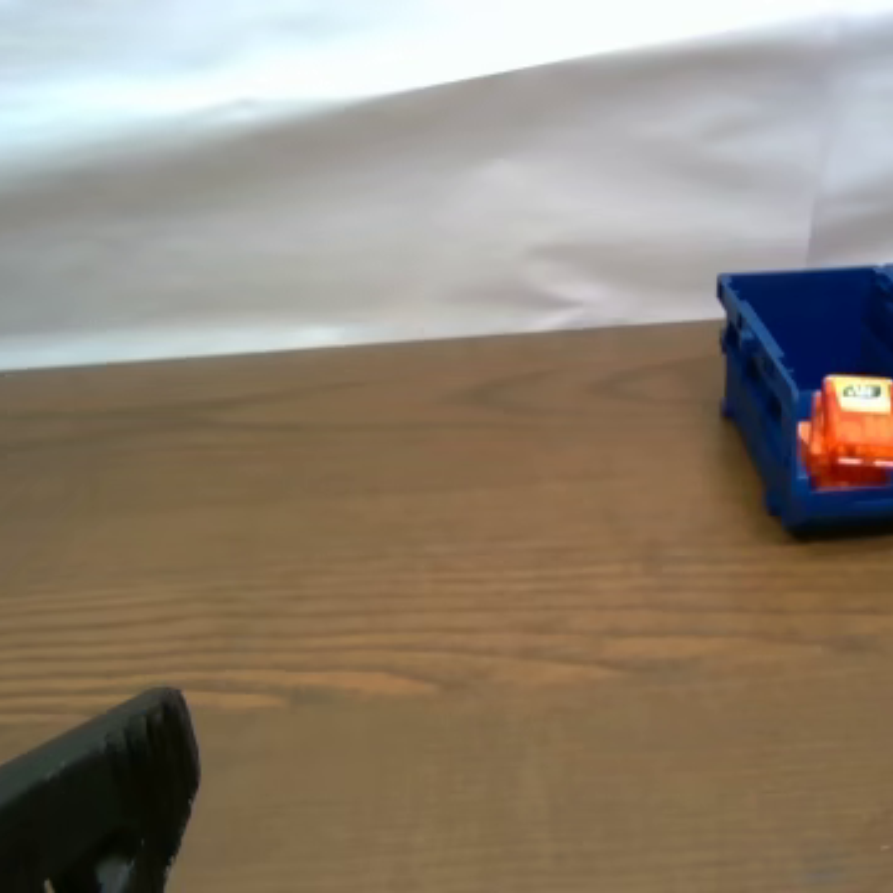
<question>Where does the orange candy sit laterally compared with the fingertips, in millimeters?</question>
<answer>122 right</answer>
<question>The orange candy — how far ahead of the fingertips along the approach axis, in millimeters?</question>
<answer>286</answer>
